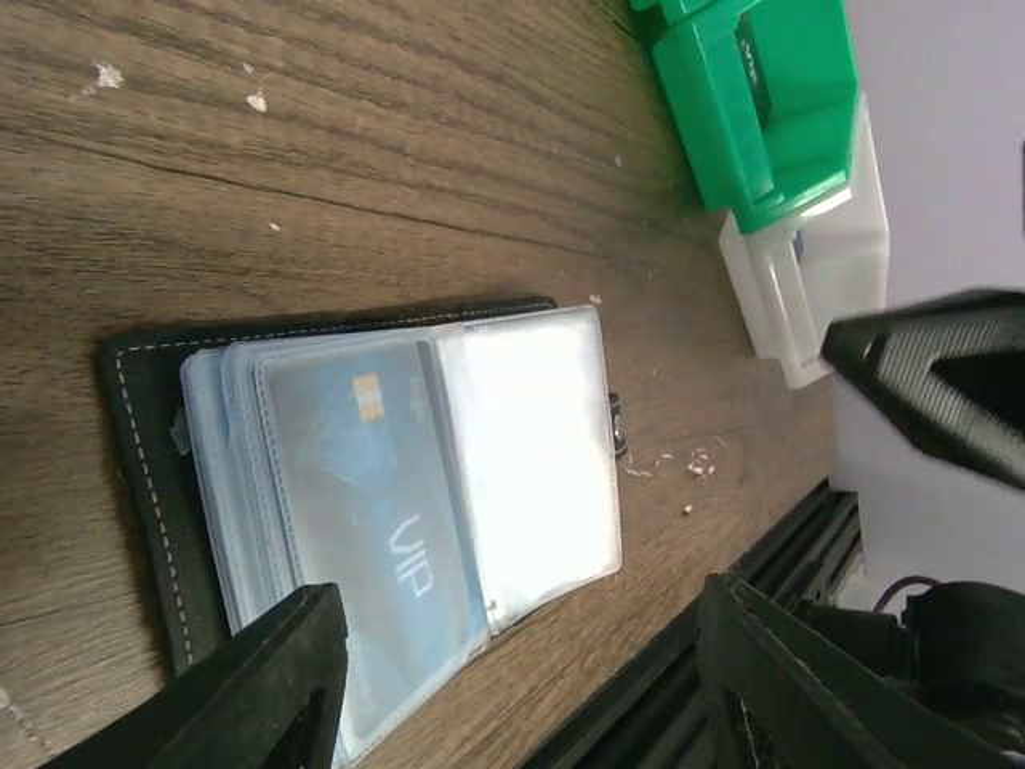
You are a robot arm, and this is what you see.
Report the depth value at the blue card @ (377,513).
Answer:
15.2 centimeters
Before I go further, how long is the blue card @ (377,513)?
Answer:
9.1 centimeters
